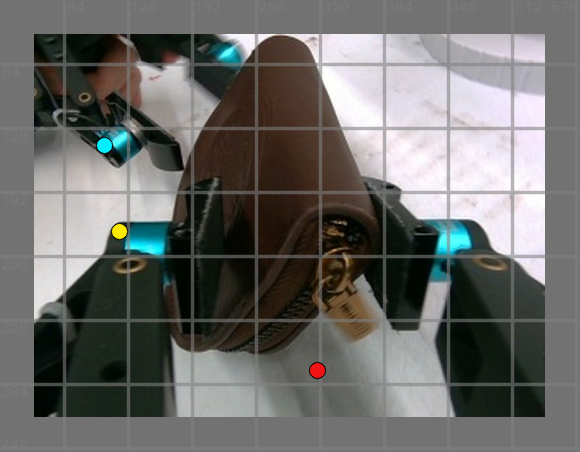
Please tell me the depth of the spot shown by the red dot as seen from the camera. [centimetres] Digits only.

11.7

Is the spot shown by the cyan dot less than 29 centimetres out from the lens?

yes

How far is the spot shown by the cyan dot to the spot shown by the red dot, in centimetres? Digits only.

12.4

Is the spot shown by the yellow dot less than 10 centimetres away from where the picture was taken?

yes

